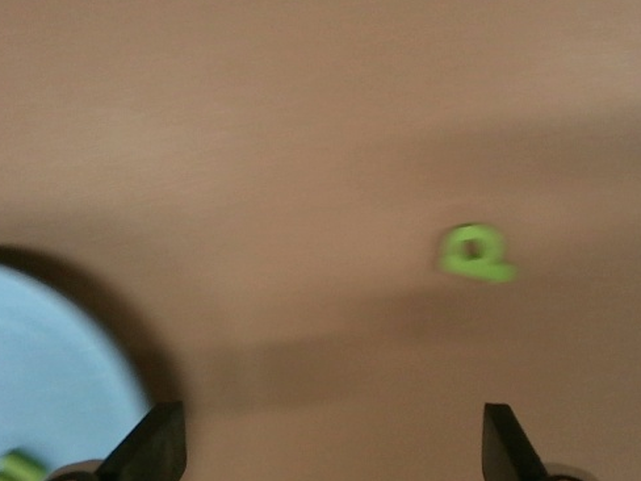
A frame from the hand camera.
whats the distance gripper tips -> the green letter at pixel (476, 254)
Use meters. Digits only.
0.119
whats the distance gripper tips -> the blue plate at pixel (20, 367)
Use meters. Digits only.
0.196
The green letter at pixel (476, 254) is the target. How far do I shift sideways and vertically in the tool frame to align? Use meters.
right 0.064, then up 0.048
